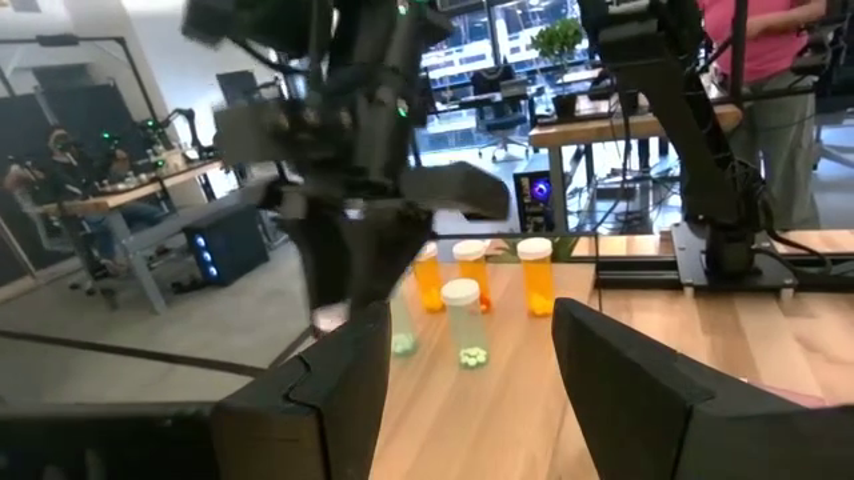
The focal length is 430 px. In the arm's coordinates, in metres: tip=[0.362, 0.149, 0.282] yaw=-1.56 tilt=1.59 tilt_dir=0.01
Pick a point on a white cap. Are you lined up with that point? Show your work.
White cap: pixel (461, 291)
Where the gripper would land if lowered vertically: below the image
Error right in the image ≈ -0.005 m
Error up in the image ≈ 0.171 m
Image right, in the arm's axes = (cos(yaw), sin(yaw)) = (cos(-1.56), sin(-1.56)) = (0.011, -1.000)
Image up, in the arm's axes = (-sin(yaw), cos(yaw)) = (1.000, 0.011)
Move = error right × image right + error up × image up = -0.005 × (0.011, -1.000) + 0.171 × (1.000, 0.011) = (0.171, 0.007) m
Goal = tip + move = (0.362, 0.149) + (0.171, 0.007) = (0.533, 0.156) m
Distance to move = √(0.171² + 0.007²) = 0.171 m
Lined up (within 0.02 m)? 0.171 ≥ 0.02, so no
